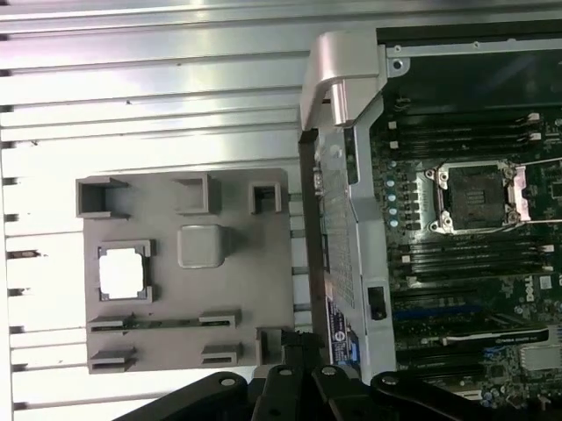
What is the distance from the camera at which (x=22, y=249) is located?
369 mm

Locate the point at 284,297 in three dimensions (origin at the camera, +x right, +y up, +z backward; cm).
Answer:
(0.5, -8.7, -36.8)

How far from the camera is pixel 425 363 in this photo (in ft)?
1.166

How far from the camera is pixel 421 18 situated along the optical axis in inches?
15.50

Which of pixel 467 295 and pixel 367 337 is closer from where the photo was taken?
pixel 367 337

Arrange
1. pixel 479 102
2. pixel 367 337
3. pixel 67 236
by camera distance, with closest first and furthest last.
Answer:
pixel 367 337 → pixel 479 102 → pixel 67 236

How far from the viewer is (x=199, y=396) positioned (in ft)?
0.331

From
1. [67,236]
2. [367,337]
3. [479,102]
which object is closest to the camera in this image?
[367,337]

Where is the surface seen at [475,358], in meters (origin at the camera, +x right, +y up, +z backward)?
(0.202, -0.147, -0.355)

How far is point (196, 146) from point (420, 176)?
0.241 metres

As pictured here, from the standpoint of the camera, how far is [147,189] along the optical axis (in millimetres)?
368

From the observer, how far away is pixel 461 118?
366 mm

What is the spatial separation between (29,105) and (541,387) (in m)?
0.624

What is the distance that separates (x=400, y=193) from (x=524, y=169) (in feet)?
0.439

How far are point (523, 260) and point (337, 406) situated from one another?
14.11 inches

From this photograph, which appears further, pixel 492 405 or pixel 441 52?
pixel 492 405

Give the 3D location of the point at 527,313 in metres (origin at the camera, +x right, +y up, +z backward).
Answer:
(0.261, -0.103, -0.362)

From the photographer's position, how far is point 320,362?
0.440 ft

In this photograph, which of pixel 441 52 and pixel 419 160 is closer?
pixel 441 52

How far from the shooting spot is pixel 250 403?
0.108 meters

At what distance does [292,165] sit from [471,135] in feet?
0.632

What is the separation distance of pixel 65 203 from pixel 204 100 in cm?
18.7

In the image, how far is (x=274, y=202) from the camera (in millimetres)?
361
